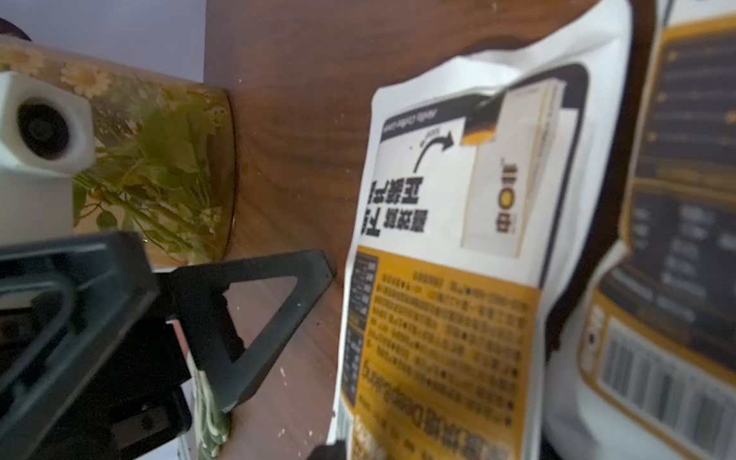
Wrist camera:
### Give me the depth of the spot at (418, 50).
About 140 mm

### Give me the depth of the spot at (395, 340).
About 101 mm

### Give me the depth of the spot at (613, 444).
About 62 mm

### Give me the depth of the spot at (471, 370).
About 81 mm

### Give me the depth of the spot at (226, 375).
About 202 mm

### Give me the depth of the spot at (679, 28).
About 56 mm

